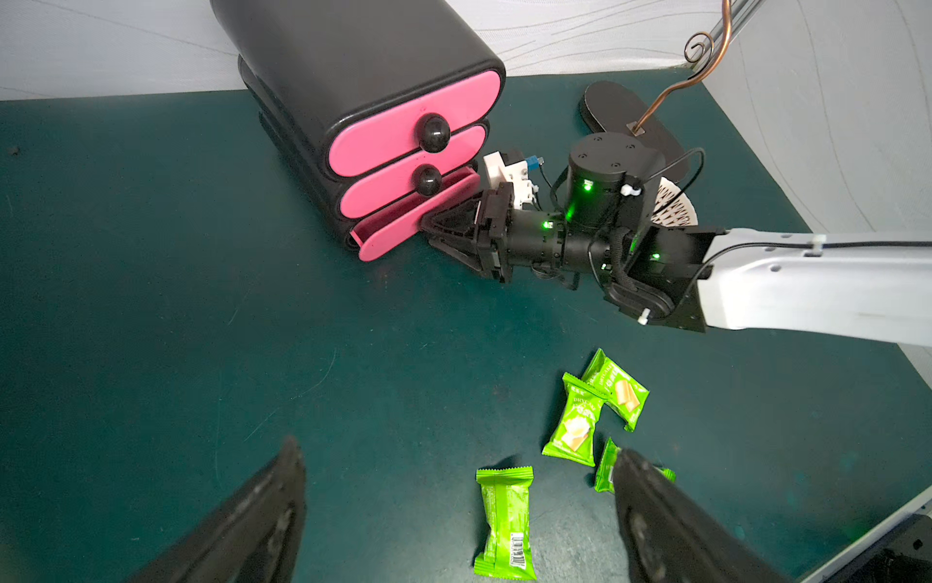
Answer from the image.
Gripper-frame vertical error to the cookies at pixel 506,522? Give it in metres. It's 0.220 metres down.
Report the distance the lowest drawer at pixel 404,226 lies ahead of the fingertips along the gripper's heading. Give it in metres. 0.292 metres more.
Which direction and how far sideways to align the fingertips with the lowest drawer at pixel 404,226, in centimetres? 6.5 centimetres left, approximately.
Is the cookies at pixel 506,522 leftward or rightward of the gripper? From what I can see, right.
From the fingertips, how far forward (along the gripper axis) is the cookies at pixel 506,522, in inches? That'd be 4.2 inches.
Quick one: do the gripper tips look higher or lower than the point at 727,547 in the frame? In the frame, the gripper tips appear higher than the point at 727,547.
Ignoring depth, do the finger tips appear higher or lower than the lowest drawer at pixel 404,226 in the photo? The finger tips are lower in the photo.
